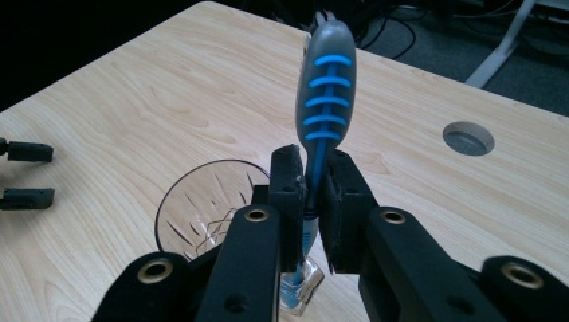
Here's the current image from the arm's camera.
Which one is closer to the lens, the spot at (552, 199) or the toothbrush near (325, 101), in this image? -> the toothbrush near (325, 101)
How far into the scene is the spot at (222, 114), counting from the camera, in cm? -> 37.8 cm
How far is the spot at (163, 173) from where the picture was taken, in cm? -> 32.8 cm
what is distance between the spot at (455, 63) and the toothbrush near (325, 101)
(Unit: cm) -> 160.0 cm
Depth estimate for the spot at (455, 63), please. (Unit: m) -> 1.379 m
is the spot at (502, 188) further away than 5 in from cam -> yes
